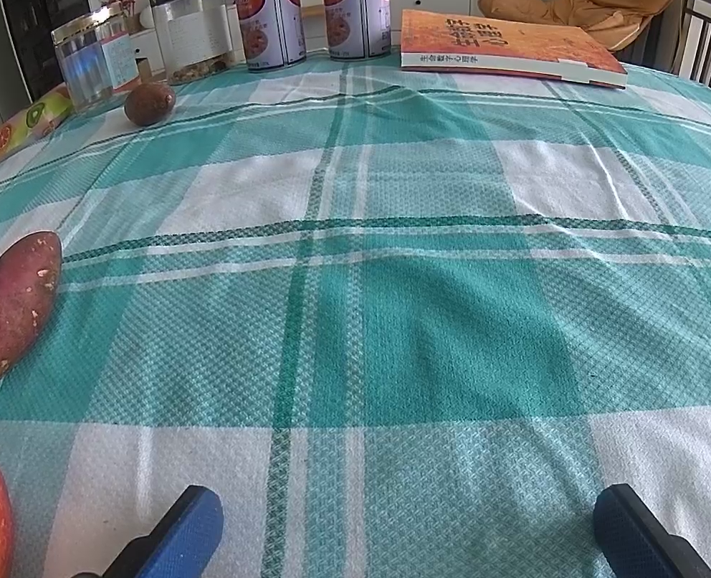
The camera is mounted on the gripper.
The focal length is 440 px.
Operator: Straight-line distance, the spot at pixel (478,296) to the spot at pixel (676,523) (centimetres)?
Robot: 10.0 cm
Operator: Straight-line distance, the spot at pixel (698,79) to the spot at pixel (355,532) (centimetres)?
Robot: 226.4 cm
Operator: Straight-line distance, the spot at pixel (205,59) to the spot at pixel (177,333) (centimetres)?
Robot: 38.6 cm
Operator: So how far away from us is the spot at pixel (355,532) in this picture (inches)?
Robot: 3.9 in
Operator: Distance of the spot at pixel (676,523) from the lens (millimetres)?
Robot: 84 mm
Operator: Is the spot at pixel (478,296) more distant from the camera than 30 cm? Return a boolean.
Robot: false
